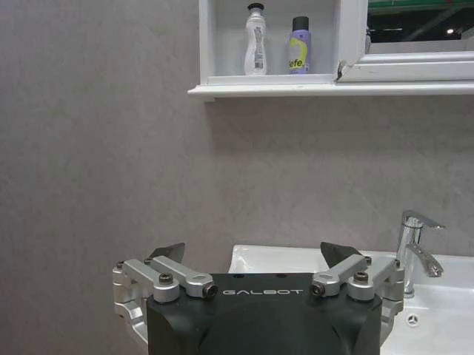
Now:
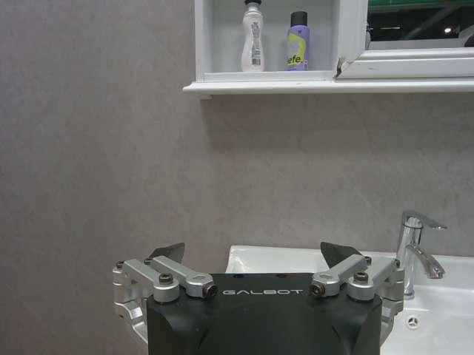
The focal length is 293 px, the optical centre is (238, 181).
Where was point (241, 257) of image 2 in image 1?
[244, 257]
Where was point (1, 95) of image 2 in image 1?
[10, 98]
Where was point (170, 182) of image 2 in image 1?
[175, 182]
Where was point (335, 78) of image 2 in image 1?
[335, 81]
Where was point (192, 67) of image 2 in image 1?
[196, 71]
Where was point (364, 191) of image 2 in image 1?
[365, 192]
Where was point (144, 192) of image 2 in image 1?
[148, 193]
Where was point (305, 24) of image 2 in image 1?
[306, 28]
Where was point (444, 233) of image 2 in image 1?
[443, 232]
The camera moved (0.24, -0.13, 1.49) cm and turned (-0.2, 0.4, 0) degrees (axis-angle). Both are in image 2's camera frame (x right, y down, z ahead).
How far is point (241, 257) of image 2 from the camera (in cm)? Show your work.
Match in image 1: (244, 257)
Lens distortion: small
Corrected for the turn = (244, 257) rotated by (0.2, -0.4, 0) degrees = (242, 256)
Disparity in x = 242 - 241 = 1 px, too small to triangulate
Depth by eye ≈ 71.6 cm
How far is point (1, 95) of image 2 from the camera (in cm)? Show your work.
Match in image 1: (10, 98)
Lens distortion: small
Corrected for the turn = (10, 98) rotated by (0.2, -0.4, 0) degrees = (6, 96)
Disparity in x = 6 - 1 = 5 px, too small to triangulate
Depth by eye ≈ 76.9 cm
